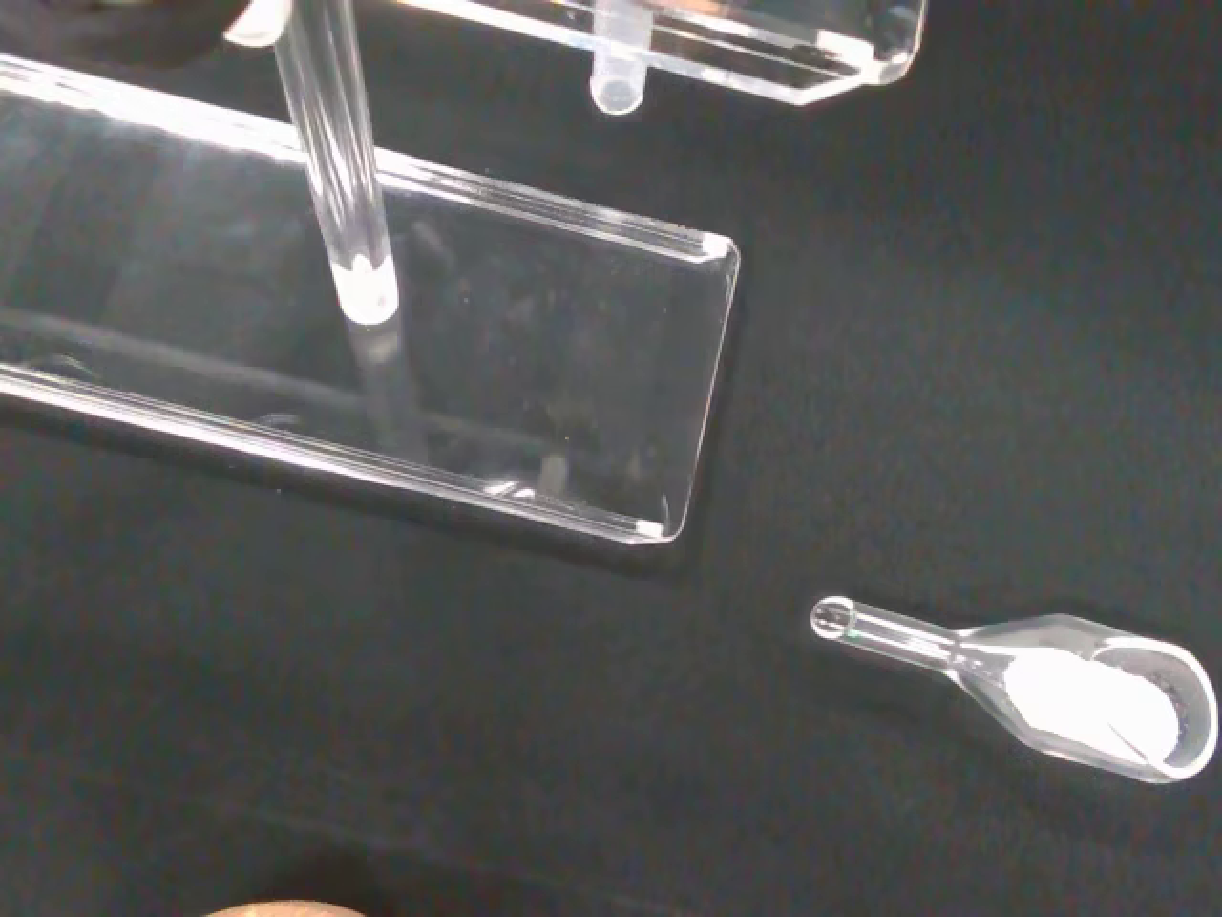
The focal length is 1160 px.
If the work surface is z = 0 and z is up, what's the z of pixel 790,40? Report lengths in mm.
183 mm
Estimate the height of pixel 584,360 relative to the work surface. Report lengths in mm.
0 mm
